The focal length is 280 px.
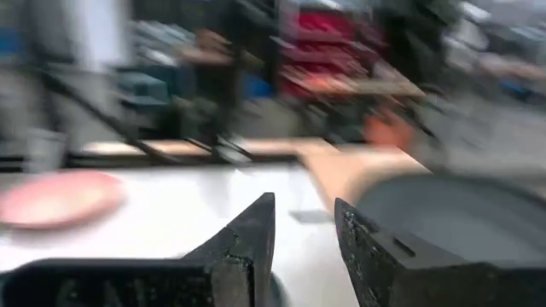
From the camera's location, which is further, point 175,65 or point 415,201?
point 175,65

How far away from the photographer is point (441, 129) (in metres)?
3.530

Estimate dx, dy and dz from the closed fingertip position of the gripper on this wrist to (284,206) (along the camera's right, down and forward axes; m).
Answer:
(0.012, 0.089, 0.470)

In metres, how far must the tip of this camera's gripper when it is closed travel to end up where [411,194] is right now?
0.200

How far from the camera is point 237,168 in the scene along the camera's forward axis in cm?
72.8

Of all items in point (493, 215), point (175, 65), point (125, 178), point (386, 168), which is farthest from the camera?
point (175, 65)

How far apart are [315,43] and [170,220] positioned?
3.803 m

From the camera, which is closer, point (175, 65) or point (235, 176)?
point (235, 176)

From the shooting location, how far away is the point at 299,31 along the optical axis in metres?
3.777

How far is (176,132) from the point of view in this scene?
9.282ft

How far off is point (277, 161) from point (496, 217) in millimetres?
568

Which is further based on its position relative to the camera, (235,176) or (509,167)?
(509,167)

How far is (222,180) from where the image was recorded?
667 millimetres

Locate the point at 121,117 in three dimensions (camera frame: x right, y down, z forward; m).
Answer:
(-1.487, -0.372, 2.681)

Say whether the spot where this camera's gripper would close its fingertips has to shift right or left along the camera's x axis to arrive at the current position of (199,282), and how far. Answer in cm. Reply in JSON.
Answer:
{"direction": "left", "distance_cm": 2.0}

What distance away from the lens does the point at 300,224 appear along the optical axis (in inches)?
20.81

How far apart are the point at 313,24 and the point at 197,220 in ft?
12.483

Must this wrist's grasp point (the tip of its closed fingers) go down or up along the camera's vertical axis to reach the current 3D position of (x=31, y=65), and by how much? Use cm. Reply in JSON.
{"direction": "up", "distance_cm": 20.6}

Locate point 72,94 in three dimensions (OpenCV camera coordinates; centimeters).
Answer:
(-45.1, -13.7, 61.2)

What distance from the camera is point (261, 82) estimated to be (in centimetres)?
400.8

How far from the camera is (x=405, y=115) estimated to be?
2.881 metres

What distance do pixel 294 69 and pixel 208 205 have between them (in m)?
3.630

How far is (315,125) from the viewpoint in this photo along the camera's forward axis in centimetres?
299.7

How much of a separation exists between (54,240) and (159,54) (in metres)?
2.434

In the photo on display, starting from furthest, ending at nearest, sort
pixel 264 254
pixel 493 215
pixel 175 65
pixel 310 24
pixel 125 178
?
pixel 310 24 > pixel 175 65 > pixel 125 178 > pixel 493 215 > pixel 264 254

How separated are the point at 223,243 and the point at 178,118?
114.11 inches

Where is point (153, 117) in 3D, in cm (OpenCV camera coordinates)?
(-119.1, -37.8, 273.5)
